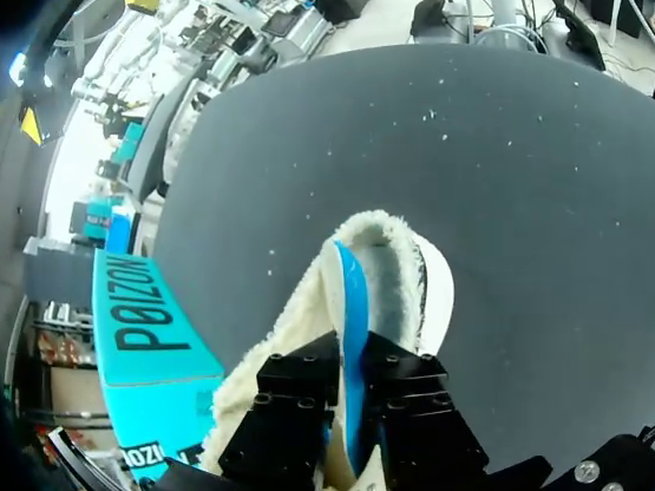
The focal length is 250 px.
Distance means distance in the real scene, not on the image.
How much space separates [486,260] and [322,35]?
2076mm

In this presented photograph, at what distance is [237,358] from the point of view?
9.64 inches

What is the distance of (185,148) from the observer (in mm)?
491

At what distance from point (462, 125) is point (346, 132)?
0.333 ft

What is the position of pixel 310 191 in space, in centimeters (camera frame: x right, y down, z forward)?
(-1.5, -4.8, 21.9)

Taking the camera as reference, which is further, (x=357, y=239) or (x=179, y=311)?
(x=179, y=311)

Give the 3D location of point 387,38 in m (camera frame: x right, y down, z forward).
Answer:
(0.338, -1.298, 1.125)

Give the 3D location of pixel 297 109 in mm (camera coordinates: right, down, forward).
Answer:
(-37, -157, 258)

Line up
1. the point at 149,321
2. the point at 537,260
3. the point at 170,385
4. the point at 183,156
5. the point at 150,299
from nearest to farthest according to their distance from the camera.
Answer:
the point at 537,260 → the point at 170,385 → the point at 149,321 → the point at 150,299 → the point at 183,156

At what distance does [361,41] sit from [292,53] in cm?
52.5

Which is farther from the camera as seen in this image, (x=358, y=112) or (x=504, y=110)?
(x=358, y=112)

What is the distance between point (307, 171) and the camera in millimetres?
226

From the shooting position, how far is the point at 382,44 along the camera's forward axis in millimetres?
1132

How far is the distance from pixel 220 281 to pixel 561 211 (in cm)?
33.5

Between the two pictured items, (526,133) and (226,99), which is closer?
(526,133)

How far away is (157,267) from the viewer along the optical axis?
17.79 inches

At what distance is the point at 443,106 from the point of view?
15.8cm

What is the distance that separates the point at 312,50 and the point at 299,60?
0.419ft

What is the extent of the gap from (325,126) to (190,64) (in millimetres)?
3923

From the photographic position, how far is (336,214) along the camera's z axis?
198mm

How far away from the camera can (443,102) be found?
0.159 metres

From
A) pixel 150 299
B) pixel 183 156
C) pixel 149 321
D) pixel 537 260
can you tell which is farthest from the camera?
pixel 183 156

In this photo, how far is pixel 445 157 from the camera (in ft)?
0.502
